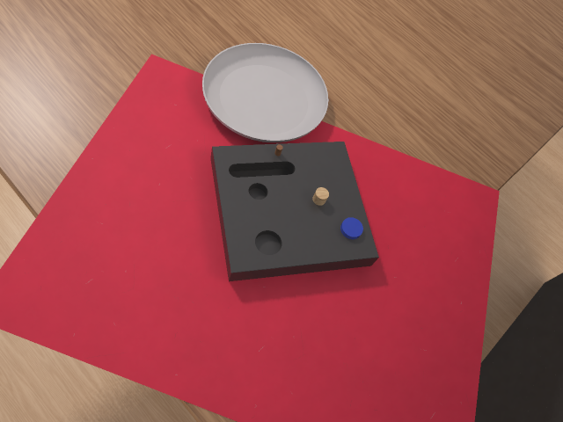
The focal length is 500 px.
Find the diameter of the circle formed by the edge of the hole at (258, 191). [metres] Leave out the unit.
0.025
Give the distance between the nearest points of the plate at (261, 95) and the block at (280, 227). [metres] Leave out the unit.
0.010
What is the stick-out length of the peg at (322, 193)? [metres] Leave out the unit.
0.016
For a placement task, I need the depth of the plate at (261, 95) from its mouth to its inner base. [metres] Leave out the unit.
0.020
